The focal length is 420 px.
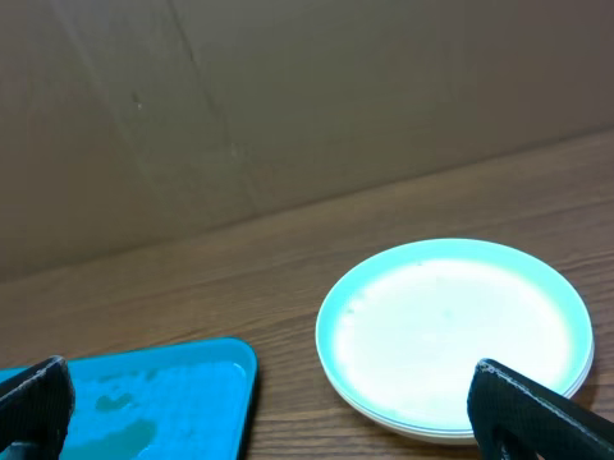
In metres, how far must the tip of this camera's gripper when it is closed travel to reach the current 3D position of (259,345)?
0.31

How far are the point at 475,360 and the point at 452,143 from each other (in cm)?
36.0

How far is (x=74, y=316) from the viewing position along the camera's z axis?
0.55 m

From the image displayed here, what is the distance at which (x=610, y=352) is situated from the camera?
286 mm

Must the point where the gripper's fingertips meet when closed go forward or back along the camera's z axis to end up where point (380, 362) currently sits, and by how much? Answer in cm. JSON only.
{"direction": "forward", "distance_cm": 22.4}

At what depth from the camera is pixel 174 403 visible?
349 mm

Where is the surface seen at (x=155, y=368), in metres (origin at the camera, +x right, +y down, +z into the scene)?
(-0.150, 0.137, 0.397)

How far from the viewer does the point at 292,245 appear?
0.55 m

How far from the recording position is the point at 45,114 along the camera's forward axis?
1.928ft

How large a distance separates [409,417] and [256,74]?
0.45m

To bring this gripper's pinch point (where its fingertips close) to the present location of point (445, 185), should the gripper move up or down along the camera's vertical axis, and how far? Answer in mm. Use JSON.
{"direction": "up", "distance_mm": 93}

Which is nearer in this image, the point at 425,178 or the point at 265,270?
the point at 265,270

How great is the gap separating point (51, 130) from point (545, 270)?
0.66 m

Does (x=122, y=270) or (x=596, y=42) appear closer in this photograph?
(x=596, y=42)

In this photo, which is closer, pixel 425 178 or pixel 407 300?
pixel 407 300

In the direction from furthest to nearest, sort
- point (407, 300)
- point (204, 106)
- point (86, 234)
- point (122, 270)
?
point (86, 234) > point (122, 270) > point (204, 106) > point (407, 300)

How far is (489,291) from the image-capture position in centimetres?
34.9

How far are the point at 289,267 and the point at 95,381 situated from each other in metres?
0.24

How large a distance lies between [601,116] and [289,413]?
53.3 cm

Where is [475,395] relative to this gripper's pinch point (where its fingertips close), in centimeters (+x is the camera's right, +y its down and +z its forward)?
(4.6, 0.3, 0.2)

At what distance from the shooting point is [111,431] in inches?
13.37

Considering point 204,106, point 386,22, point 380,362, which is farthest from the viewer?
point 204,106

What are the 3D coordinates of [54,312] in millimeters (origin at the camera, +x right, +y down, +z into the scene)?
(-376, 123, 583)

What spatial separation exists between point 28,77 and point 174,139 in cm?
22.5

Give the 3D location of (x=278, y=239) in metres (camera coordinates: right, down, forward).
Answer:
(-0.041, 0.013, 0.575)

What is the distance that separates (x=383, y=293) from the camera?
38.0 centimetres

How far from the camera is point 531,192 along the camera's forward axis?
48.9 cm
